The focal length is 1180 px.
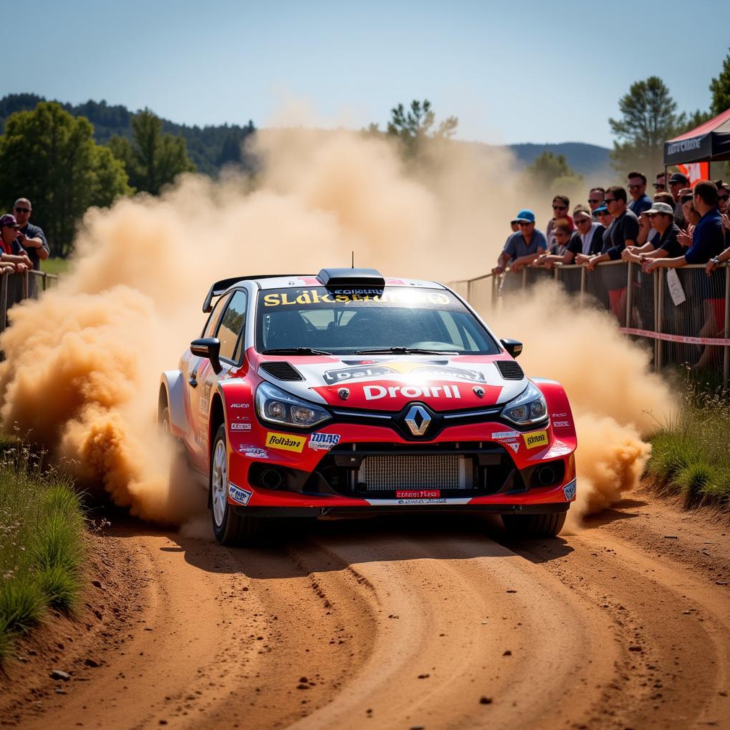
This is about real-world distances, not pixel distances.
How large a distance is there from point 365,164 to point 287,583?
2853 cm

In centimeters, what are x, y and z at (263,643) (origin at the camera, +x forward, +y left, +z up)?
(560, 48, -132)

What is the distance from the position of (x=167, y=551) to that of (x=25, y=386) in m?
4.90

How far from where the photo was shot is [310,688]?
489 centimetres

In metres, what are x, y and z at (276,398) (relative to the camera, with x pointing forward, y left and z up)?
(7.51, 0.56, -0.21)

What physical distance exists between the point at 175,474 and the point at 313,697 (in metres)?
4.75

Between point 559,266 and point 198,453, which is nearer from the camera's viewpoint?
point 198,453

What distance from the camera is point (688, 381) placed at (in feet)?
39.8

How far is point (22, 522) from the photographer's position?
6.96m

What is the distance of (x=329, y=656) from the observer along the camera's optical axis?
17.5 feet

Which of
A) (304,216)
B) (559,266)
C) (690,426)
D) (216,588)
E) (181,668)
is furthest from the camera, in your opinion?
(304,216)

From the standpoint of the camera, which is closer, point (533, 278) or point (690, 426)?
point (690, 426)

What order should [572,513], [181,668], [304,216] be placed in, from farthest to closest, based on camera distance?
[304,216]
[572,513]
[181,668]

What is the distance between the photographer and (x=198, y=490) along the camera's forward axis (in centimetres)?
911

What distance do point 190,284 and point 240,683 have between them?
17.9 meters

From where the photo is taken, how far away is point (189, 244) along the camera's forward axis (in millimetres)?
23397

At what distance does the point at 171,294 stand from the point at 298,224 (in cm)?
590

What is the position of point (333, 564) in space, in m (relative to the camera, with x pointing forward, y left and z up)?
(7.12, 0.19, -1.20)

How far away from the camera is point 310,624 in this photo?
19.4 feet

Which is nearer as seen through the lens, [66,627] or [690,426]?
[66,627]

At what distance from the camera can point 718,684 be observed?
4.86 meters

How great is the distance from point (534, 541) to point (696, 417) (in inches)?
147

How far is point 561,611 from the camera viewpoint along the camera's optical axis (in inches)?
234
